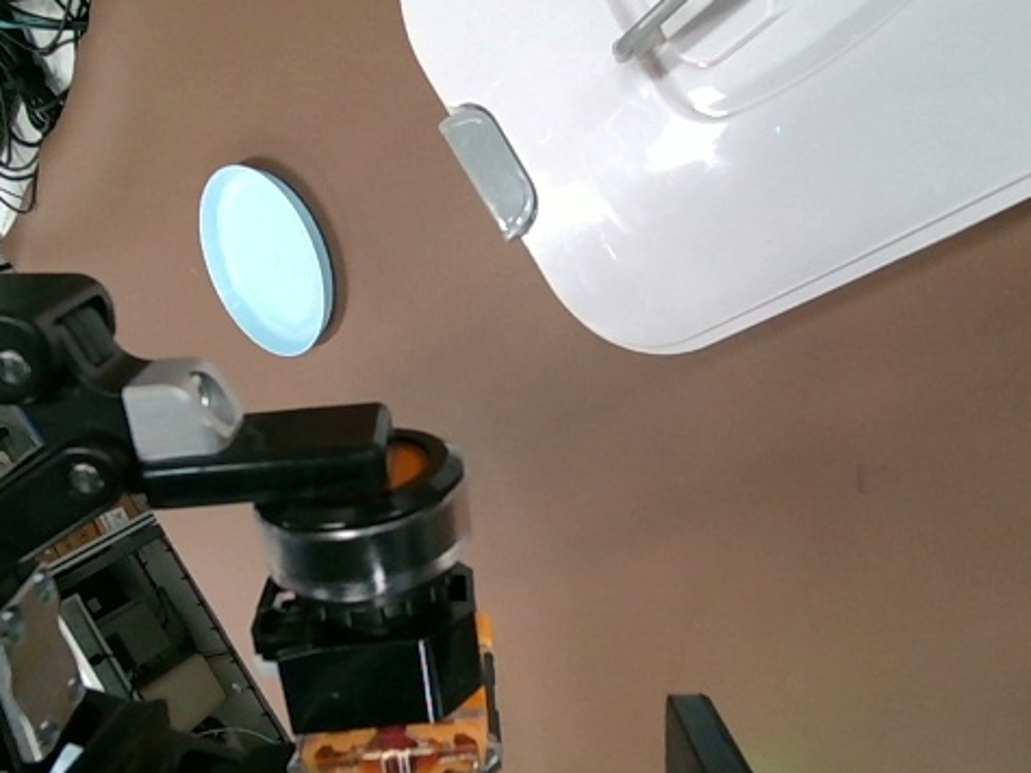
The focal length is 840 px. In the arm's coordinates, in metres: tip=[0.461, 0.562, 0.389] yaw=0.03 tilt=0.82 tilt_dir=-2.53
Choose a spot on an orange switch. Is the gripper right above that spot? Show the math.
Orange switch: at (378, 632)
Spot straight below the gripper: (959, 228)
Gap right in the picture ~ -0.044 m
Gap up in the picture ~ -0.030 m
Picture right, in the arm's axes = (cos(yaw), sin(yaw)) = (cos(0.03), sin(0.03)) = (1.000, 0.030)
Picture up, in the arm's axes = (-sin(yaw), cos(yaw)) = (-0.030, 1.000)
Move = gap right * picture right + gap up * picture up = -0.044 * (1.000, 0.030) + (-0.030) * (-0.030, 1.000) = (-0.043, -0.031) m
New position = tip + move = (0.461, 0.562) + (-0.043, -0.031) = (0.418, 0.531) m
Distance to move = sqrt((-0.043)**2 + (-0.031)**2) = 0.053 m
Lined up (within 0.02 m)? 0.053 >= 0.02, so no
